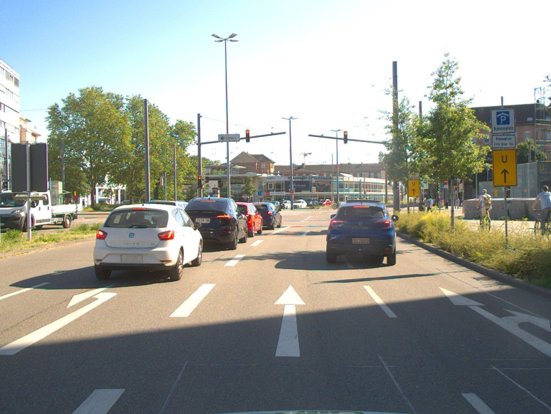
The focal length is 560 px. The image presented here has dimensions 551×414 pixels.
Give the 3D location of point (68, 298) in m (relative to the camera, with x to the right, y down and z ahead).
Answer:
(-3.27, 1.38, 8.92)

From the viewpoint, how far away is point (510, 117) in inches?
534

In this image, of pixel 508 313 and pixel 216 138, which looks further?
pixel 216 138

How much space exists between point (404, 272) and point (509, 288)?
2.76m

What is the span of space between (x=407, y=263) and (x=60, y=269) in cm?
846

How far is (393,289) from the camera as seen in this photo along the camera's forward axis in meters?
10.1

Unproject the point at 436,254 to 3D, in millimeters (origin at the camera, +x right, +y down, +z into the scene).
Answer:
(4866, 1359, 16661)

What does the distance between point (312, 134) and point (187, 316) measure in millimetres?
32326

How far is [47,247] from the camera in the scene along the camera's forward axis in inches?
675

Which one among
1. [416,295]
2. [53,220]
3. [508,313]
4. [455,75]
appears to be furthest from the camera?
[53,220]

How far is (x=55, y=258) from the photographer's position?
14.7 meters

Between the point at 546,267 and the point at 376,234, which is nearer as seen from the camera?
the point at 546,267

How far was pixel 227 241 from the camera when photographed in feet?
58.7

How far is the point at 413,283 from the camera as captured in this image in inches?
427

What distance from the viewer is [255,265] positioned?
13545 millimetres

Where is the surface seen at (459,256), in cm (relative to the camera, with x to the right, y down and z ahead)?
(502, 128, 1502)

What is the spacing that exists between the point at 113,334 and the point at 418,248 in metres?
13.8

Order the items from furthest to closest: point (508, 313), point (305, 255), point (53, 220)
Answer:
point (53, 220)
point (305, 255)
point (508, 313)

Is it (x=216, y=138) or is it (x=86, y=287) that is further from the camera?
(x=216, y=138)

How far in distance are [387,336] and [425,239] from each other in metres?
14.8

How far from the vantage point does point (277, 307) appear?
8173 mm

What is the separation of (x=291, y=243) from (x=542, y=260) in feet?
36.0

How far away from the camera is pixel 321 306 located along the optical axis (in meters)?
8.35
